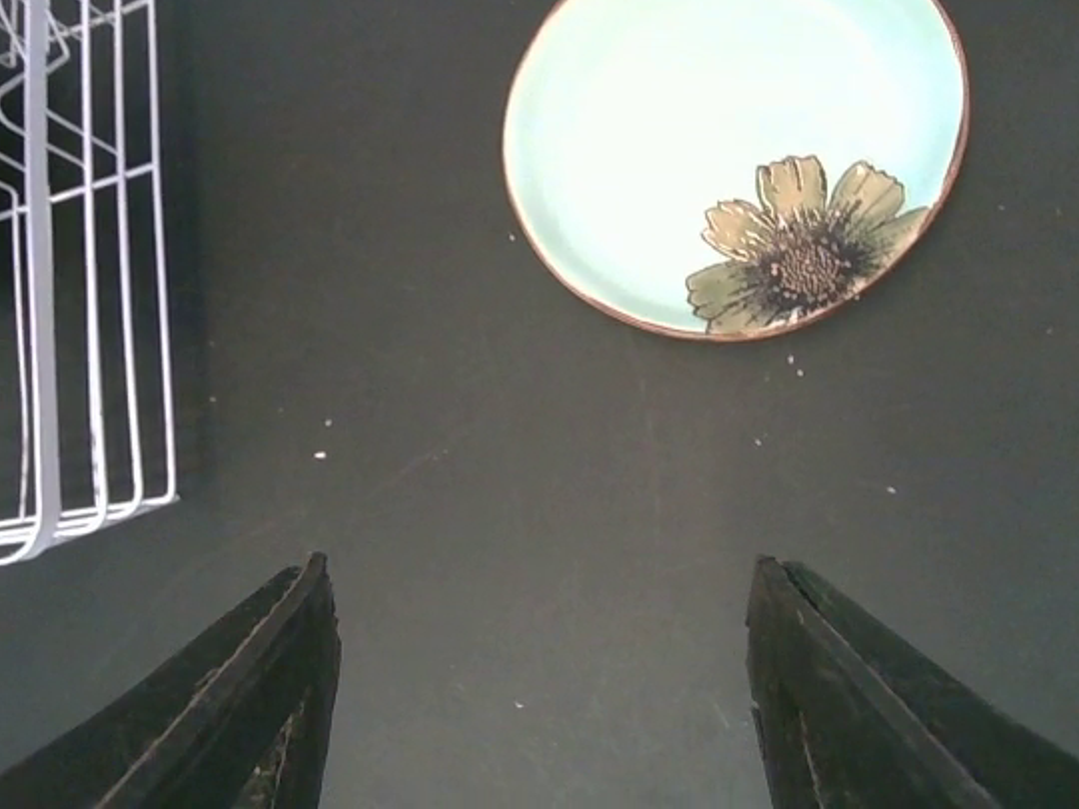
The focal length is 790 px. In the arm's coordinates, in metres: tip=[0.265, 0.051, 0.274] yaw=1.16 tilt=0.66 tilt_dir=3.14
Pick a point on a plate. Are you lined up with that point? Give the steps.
Plate: pixel (738, 104)
Going straight down, the gripper lands at: (718, 491)
Gap right in the image ≈ 0.017 m
Gap up in the image ≈ 0.176 m
Image right, in the arm's axes = (cos(yaw), sin(yaw)) = (cos(1.16), sin(1.16)) = (0.399, 0.917)
Image up, in the arm's axes = (-sin(yaw), cos(yaw)) = (-0.917, 0.399)
Move = gap right · image right + gap up · image up = 0.017 · (0.399, 0.917) + 0.176 · (-0.917, 0.399) = (-0.155, 0.086) m
Goal = tip + move = (0.265, 0.051) + (-0.155, 0.086) = (0.110, 0.137) m
Distance to move = √((-0.155)² + 0.086²) = 0.177 m
Lined up (within 0.02 m)? 0.177 ≥ 0.02, so no
